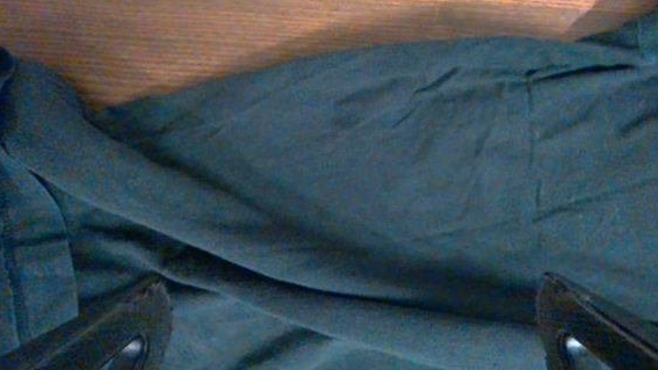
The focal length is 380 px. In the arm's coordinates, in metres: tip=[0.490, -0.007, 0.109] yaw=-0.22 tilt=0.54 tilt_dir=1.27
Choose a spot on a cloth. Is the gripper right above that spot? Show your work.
Cloth: at (351, 191)
Spot straight below the gripper: (344, 239)
Offset right in the image: about 0.004 m
Offset up in the image: about 0.025 m
Image right, in the arm's axes = (cos(yaw), sin(yaw)) = (cos(-0.22), sin(-0.22)) = (0.976, -0.218)
Image up, in the arm's axes = (-sin(yaw), cos(yaw)) = (0.218, 0.976)
Move = offset right * image right + offset up * image up = 0.004 * (0.976, -0.218) + 0.025 * (0.218, 0.976) = (0.009, 0.024) m
Goal = tip + move = (0.490, -0.007) + (0.009, 0.024) = (0.499, 0.017) m
Length of the move = sqrt(0.009^2 + 0.024^2) = 0.026 m
Lined up (within 0.02 m)? 0.026 >= 0.02, so no
